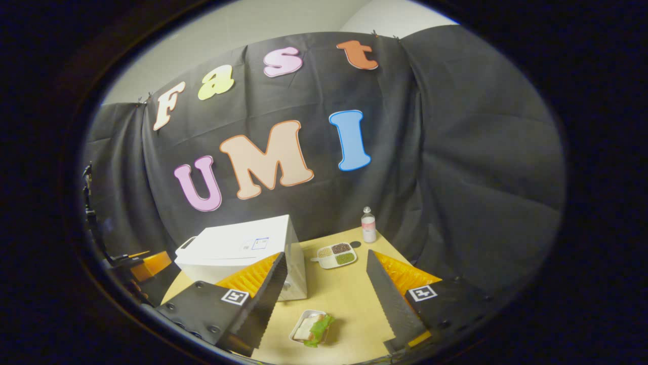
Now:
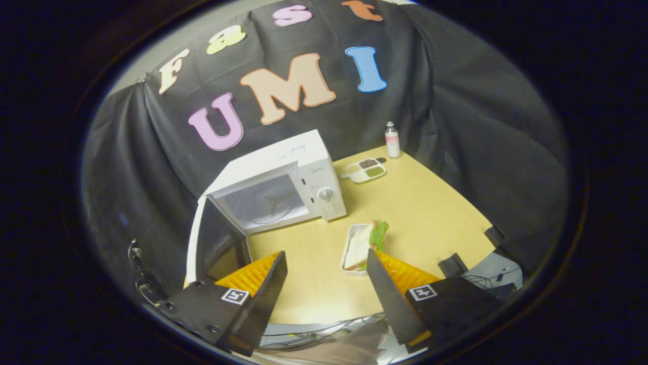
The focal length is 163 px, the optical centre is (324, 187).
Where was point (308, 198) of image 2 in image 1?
hidden
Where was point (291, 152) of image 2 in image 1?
[255, 243]
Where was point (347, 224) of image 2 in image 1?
[301, 308]
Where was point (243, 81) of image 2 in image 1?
[223, 147]
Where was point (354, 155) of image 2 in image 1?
[329, 235]
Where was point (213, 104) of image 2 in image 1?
[196, 164]
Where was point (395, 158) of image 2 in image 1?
[370, 243]
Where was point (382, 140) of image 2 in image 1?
[359, 223]
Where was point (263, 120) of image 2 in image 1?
[239, 195]
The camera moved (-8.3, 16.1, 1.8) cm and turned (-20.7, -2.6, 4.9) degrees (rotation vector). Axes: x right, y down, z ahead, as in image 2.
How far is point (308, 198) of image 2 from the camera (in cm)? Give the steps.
Match in image 1: hidden, so can't triangulate
Depth by eye ≈ 50.3 cm
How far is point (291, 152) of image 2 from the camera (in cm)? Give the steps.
Match in image 1: (255, 243)
Lens distortion: too large to triangulate
Depth by eye ≈ 47.4 cm
